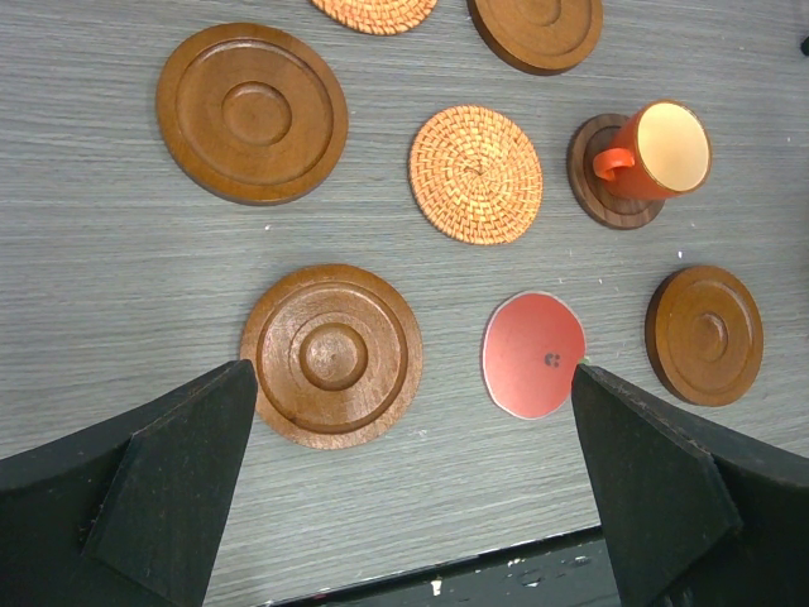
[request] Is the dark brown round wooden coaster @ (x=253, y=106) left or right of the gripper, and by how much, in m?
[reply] 0.097 meters left
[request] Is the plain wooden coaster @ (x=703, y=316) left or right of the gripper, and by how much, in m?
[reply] 0.223 meters right
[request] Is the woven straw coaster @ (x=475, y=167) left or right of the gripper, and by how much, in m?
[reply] 0.040 meters right
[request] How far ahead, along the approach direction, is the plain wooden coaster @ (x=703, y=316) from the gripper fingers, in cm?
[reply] around 18.2 centimeters
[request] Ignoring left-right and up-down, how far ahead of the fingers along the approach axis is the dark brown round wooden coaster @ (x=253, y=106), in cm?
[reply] around 21.8 centimeters
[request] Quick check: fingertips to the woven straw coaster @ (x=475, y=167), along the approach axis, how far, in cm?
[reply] around 22.7 centimeters
